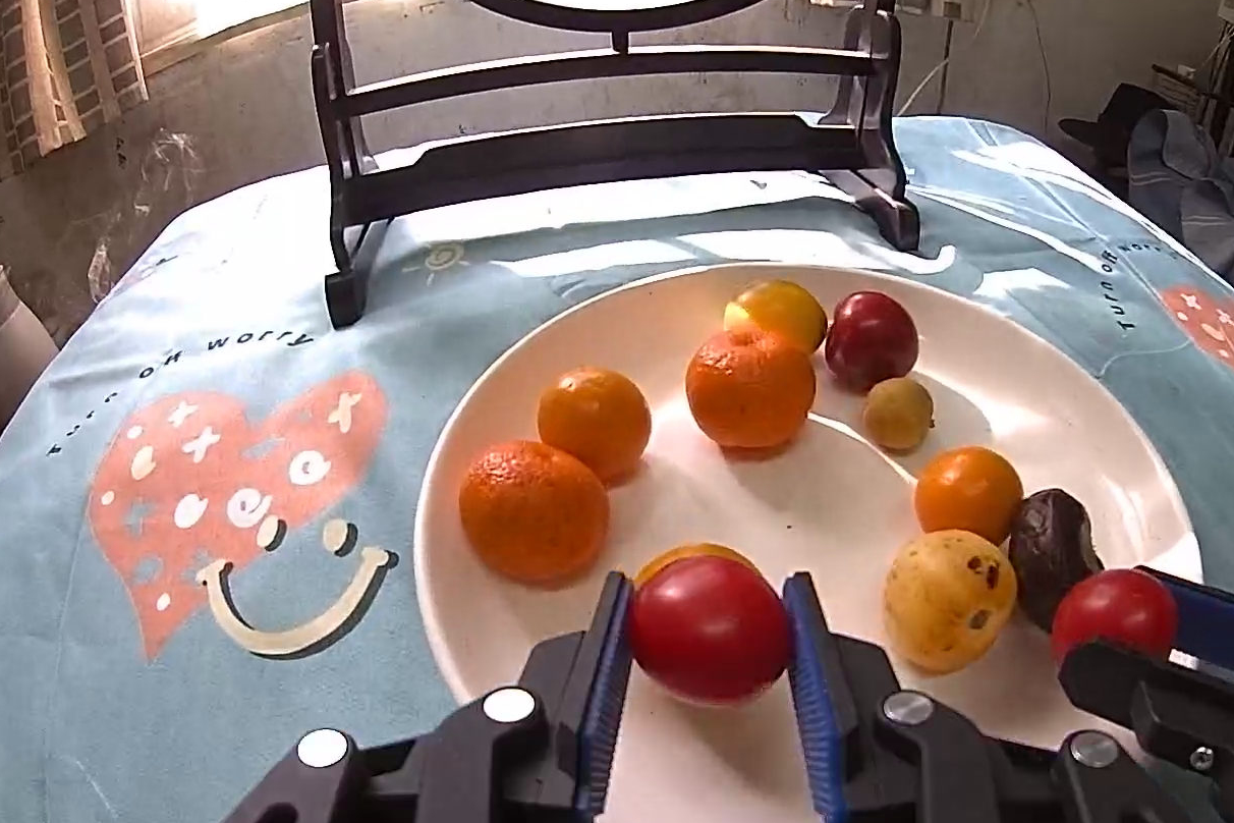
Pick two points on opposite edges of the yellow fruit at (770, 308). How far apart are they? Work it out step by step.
True size ≈ 3.9 cm
Endpoints: (736, 298), (827, 326)
Size in pixels = sqrt((827 - 736)^2 + (326 - 298)^2) = 95 px
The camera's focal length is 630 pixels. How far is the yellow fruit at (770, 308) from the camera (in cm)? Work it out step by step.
Depth = focal length * true size / size in pixels = 630 * 3.9 / 95 = 25.9 cm
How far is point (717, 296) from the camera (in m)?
0.27
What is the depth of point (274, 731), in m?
0.14
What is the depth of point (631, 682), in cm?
16.0
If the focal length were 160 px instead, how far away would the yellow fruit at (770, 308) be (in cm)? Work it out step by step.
Depth = focal length * true size / size in pixels = 160 * 3.9 / 95 = 6.6 cm
